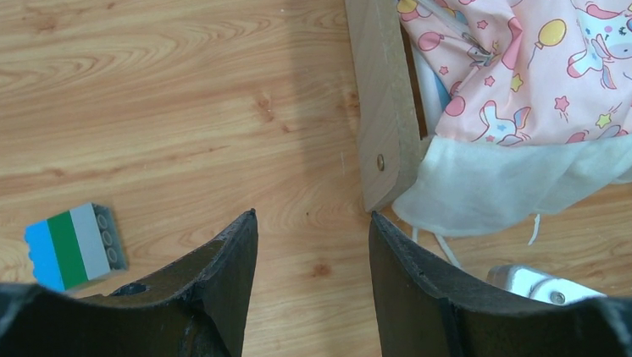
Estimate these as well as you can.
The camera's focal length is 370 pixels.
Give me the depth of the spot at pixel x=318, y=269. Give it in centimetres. 33.6
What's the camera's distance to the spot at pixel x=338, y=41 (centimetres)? 39.1
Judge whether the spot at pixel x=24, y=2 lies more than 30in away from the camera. No.
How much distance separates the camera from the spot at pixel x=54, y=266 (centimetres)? 30.2
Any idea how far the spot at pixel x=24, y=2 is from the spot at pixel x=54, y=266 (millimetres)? 298
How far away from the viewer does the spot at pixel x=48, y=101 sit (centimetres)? 36.9
